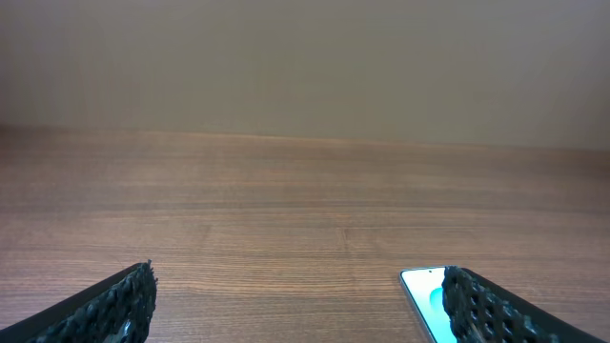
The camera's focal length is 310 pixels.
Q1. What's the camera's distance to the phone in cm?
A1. 31.2

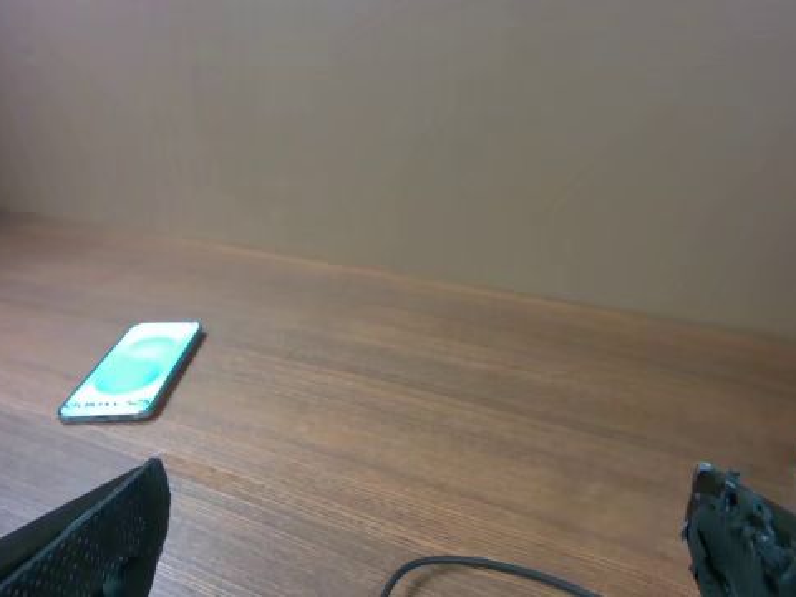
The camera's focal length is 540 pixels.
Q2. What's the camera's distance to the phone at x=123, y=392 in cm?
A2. 42.3

